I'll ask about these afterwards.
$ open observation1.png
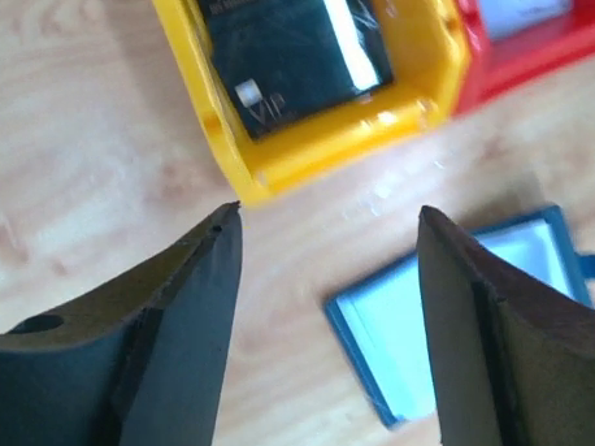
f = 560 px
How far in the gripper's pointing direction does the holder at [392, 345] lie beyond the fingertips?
roughly 4.6 centimeters
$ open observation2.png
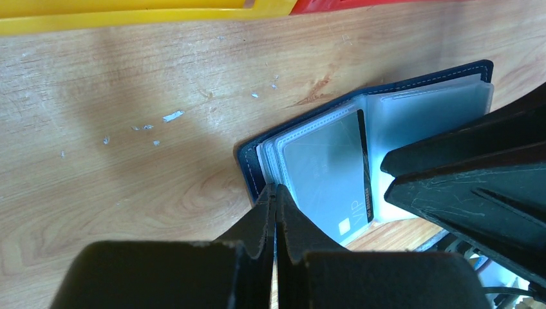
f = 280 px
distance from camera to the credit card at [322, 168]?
roughly 15.7 centimeters
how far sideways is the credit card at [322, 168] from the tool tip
right by 2.6 centimeters
